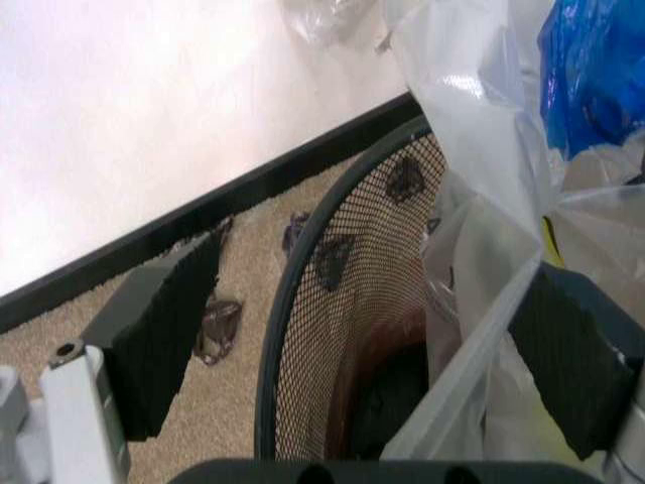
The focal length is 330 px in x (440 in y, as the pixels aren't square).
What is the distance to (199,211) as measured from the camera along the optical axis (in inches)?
18.15

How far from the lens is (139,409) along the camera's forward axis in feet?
0.256

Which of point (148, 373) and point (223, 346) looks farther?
point (223, 346)

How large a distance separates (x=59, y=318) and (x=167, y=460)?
248mm

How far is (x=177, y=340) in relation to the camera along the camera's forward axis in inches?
3.75

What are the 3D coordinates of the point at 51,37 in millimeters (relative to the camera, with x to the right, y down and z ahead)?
(-235, -138, 282)

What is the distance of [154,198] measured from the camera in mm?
429

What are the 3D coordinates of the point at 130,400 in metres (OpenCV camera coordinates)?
(-0.045, 0.027, 0.077)

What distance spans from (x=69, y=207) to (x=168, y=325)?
403 millimetres

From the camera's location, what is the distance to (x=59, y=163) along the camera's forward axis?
35.4cm

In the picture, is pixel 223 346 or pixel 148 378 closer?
pixel 148 378

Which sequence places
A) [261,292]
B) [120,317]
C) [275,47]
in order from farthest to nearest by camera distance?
[261,292] → [275,47] → [120,317]

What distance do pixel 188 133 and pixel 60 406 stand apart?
0.366 meters

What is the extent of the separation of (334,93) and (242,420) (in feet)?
1.070

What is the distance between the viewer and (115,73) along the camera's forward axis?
317 millimetres

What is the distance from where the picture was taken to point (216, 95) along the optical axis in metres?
0.370

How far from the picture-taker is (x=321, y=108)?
434 mm

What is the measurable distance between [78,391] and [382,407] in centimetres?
34.8

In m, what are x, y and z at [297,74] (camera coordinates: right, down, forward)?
(-0.028, -0.156, 0.391)

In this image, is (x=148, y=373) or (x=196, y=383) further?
(x=196, y=383)

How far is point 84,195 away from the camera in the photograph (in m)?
0.388

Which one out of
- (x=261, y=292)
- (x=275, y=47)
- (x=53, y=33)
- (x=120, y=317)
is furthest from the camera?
(x=261, y=292)

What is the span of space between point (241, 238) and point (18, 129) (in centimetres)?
25.4
